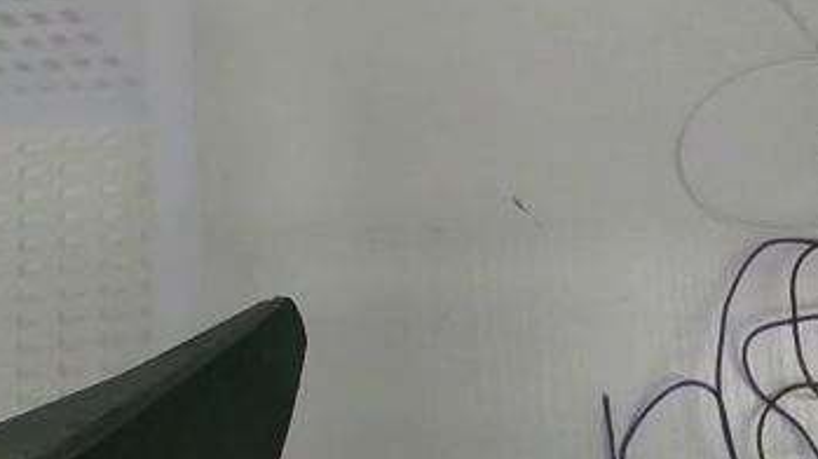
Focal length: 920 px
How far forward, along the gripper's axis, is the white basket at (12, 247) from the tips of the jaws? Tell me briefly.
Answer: Something like 14.2cm.
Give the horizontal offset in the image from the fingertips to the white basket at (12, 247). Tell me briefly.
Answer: 20.6cm to the left or so.
